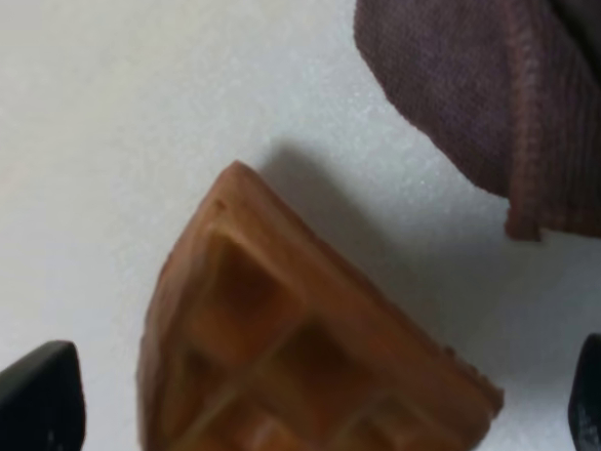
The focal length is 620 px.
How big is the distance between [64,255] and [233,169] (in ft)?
0.16

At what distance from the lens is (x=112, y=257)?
0.15 meters

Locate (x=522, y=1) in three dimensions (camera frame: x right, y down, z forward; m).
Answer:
(0.038, -0.038, 0.108)

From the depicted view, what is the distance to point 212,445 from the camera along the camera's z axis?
0.12 metres

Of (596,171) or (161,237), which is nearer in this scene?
(596,171)

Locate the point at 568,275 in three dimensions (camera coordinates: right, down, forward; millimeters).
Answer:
(66, 12, 152)

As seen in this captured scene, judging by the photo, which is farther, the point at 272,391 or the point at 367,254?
the point at 367,254

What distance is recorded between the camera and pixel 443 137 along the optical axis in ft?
0.42

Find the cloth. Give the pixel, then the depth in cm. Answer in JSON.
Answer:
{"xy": [517, 74], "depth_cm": 10.6}

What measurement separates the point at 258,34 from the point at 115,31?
32mm

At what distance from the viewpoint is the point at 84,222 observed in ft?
0.49

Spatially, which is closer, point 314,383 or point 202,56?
point 314,383

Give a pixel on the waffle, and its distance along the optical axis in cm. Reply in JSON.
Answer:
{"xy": [282, 359], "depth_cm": 11.8}

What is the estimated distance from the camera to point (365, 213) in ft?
0.49

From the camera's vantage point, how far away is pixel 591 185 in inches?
3.98

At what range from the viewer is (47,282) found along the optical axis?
0.497 feet

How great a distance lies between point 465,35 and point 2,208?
0.11 m

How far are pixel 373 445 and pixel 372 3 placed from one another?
9.0cm

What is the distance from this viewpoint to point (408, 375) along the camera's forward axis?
12.0 centimetres
